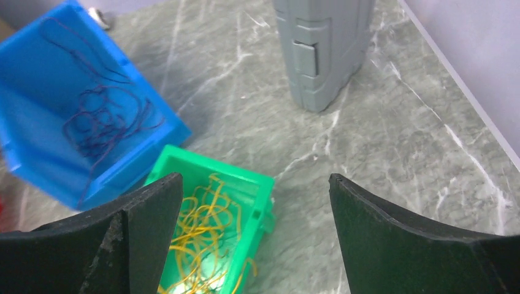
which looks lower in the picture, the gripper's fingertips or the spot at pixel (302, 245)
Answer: The spot at pixel (302, 245).
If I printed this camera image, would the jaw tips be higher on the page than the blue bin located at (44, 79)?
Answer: No.
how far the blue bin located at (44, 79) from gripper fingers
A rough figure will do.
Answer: 0.41 m.
